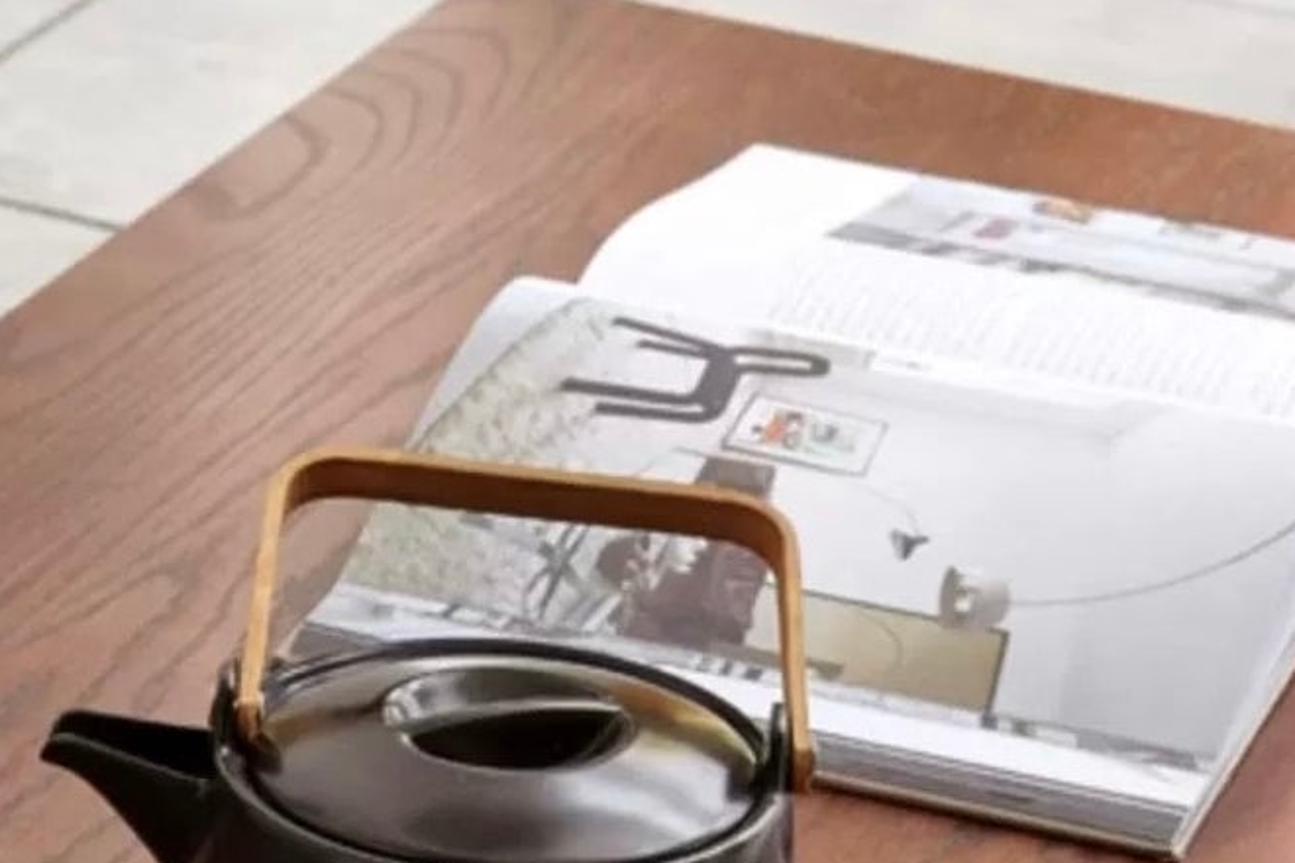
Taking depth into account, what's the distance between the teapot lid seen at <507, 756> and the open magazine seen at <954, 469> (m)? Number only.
0.32
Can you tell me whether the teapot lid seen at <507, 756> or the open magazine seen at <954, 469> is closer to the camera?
teapot lid
